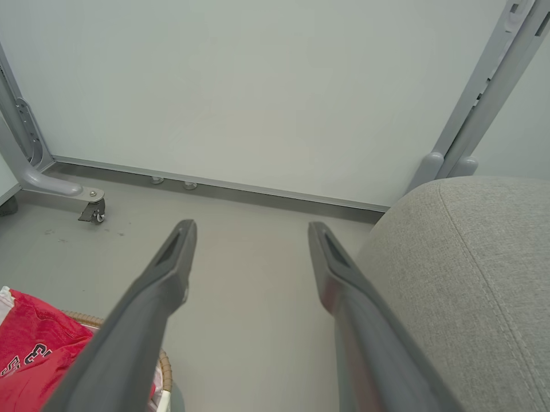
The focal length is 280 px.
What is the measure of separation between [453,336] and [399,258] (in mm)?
106

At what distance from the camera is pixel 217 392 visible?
437mm

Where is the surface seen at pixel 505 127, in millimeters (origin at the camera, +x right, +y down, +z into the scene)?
(434, -150, 573)

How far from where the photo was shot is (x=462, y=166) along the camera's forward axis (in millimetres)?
626

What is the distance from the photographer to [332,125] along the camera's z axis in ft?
1.96

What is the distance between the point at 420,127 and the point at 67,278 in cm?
78.1

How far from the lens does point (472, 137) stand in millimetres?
591

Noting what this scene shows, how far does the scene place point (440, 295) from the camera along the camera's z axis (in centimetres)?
27.2

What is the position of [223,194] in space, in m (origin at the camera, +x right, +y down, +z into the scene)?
(-0.150, -0.032, 0.802)

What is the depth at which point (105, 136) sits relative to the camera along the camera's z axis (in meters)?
0.66

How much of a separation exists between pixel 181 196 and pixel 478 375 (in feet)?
2.32

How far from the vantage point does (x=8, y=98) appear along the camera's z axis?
586 mm

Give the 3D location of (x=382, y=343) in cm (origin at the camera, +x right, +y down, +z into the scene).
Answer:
(2.3, 3.0, 6.5)

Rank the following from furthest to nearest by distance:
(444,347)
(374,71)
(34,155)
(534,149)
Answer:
(34,155)
(534,149)
(374,71)
(444,347)

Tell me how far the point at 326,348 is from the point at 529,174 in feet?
1.81

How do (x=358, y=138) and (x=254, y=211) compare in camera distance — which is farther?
(x=254, y=211)

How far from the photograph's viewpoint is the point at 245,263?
632 millimetres

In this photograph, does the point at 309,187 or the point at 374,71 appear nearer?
the point at 374,71

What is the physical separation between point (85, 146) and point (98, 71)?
21.9 centimetres

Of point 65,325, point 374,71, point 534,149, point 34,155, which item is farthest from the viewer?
point 34,155

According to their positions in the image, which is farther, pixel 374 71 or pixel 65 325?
pixel 374 71

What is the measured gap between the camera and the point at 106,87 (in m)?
0.58

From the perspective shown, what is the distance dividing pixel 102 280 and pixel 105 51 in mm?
474
